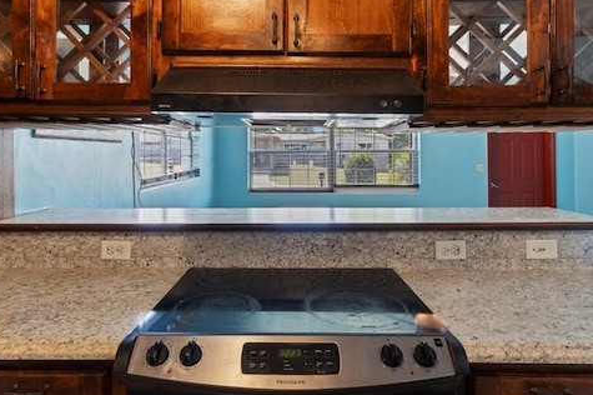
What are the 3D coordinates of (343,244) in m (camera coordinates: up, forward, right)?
(-0.18, 1.65, 0.19)

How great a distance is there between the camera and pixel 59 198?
2.12m

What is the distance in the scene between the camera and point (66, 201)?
2.19m

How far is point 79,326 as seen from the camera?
1.09m

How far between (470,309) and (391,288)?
0.26m

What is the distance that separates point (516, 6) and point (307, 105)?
0.77m

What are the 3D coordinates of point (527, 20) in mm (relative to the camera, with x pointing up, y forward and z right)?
(568, 1307, 739)

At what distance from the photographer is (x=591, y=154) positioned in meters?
5.05

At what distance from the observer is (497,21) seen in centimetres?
133

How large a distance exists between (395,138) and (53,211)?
16.9ft

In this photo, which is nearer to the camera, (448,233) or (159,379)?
(159,379)

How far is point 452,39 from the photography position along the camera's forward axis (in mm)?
1315

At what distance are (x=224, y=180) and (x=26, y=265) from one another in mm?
4827

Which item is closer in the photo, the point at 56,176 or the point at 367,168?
the point at 56,176

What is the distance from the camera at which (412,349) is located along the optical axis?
1026 millimetres

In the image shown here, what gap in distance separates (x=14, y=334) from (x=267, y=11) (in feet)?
3.81

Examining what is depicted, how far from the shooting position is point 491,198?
235 inches

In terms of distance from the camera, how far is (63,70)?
4.21ft

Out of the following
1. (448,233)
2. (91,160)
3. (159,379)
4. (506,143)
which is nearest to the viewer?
(159,379)

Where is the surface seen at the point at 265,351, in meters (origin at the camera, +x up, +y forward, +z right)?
(-0.37, 1.01, -0.08)

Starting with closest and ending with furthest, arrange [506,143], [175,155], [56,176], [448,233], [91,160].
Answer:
[448,233]
[56,176]
[91,160]
[175,155]
[506,143]

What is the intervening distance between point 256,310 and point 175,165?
3546mm

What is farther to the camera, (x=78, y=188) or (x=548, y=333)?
(x=78, y=188)
